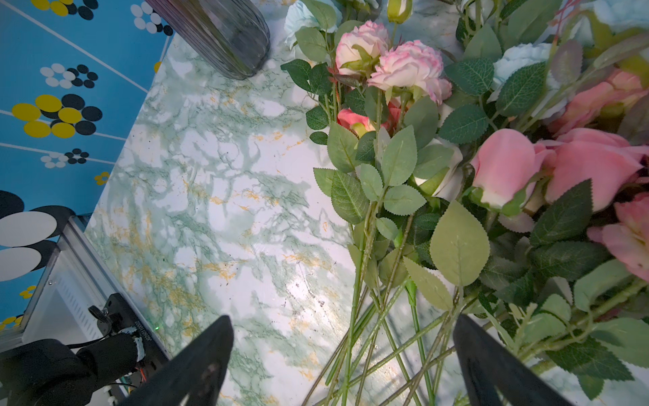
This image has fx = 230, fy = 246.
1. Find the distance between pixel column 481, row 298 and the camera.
19.3cm or so.
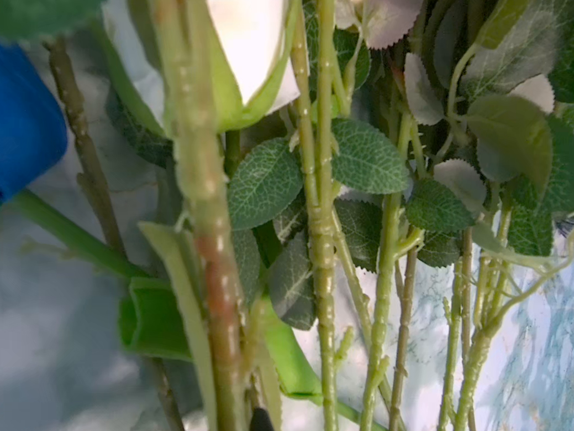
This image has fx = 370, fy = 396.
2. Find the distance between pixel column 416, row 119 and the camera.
15.6cm or so.
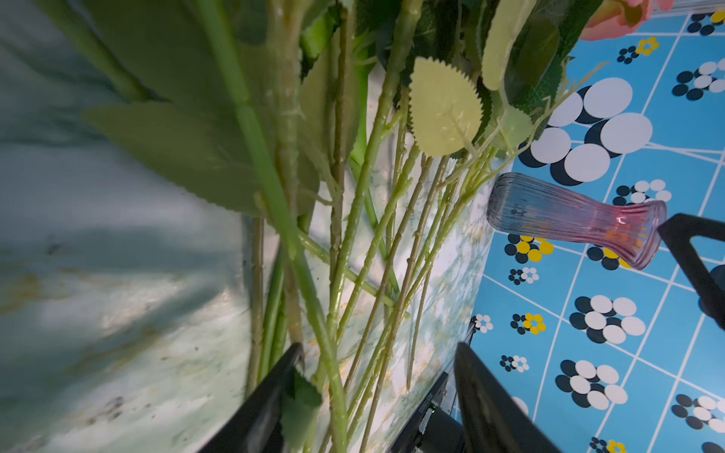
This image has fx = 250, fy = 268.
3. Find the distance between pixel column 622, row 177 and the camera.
53.2cm or so.
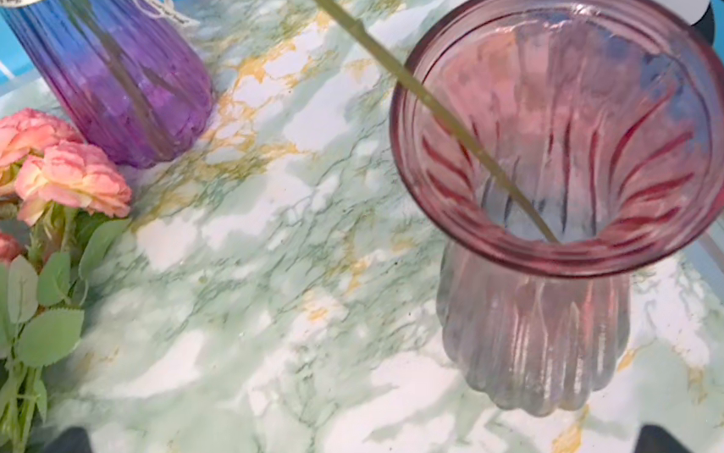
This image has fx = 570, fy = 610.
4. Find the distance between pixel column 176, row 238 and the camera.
42.8cm or so.
